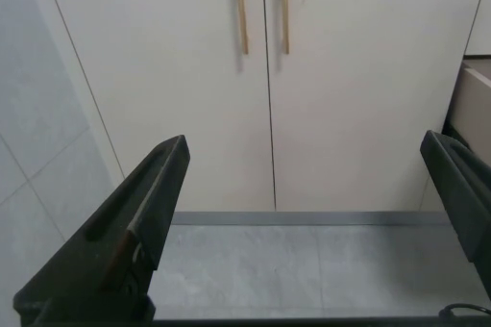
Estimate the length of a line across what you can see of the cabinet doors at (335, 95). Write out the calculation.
True size ≈ 40.9 cm
Edges: (270, 95), (450, 95)
Size in the image = 450 − 270 = 180 px
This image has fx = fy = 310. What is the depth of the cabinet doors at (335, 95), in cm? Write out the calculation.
Depth = focal length × true size ÷ size in the image = 310 × 40.9 ÷ 180 = 70.4 cm
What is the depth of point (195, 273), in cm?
88.9
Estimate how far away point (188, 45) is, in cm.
64.8
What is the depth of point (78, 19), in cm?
61.4
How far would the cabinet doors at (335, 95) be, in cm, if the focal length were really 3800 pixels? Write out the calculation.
Depth = focal length × true size ÷ size in the image = 3800 × 40.9 ÷ 180 = 863.4 cm
